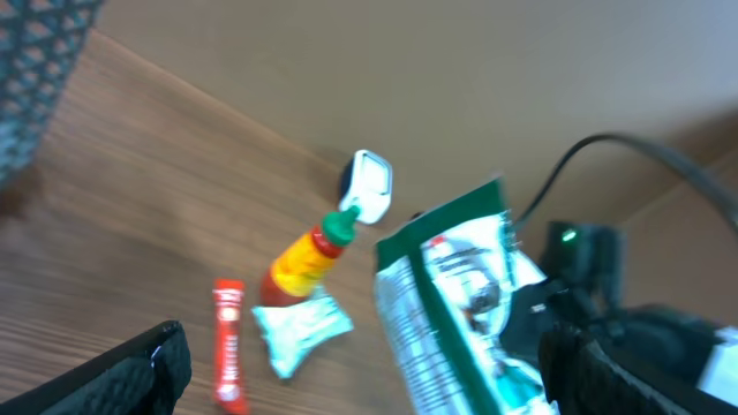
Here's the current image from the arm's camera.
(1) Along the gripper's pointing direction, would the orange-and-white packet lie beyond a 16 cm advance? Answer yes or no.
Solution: yes
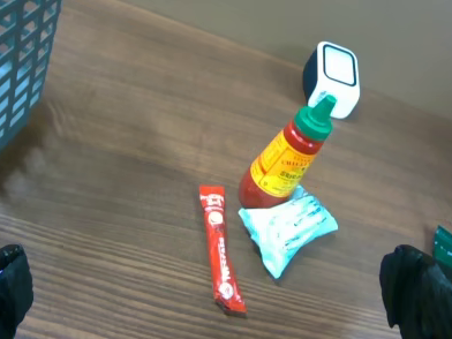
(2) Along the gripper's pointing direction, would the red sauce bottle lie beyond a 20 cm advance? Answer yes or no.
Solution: yes
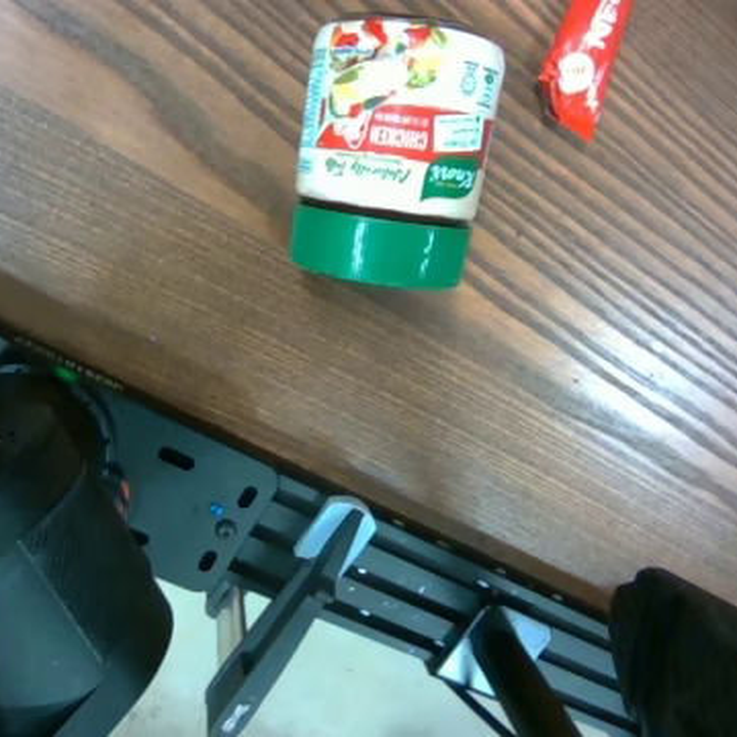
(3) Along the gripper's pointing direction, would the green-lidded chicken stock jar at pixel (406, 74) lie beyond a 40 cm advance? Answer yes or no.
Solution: no
